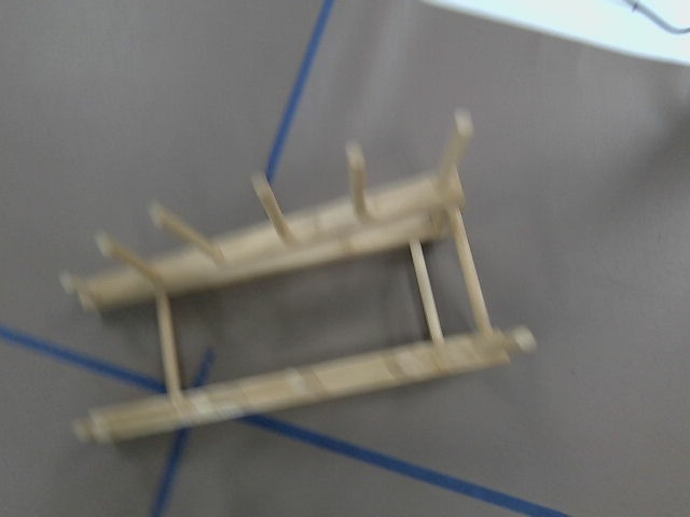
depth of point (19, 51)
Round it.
Close to 49 centimetres.

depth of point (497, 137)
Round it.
Close to 45 centimetres.

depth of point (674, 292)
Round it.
Close to 41 centimetres.

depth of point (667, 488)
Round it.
Close to 38 centimetres.

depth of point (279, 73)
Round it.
Close to 47 centimetres.

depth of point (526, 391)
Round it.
Close to 40 centimetres.

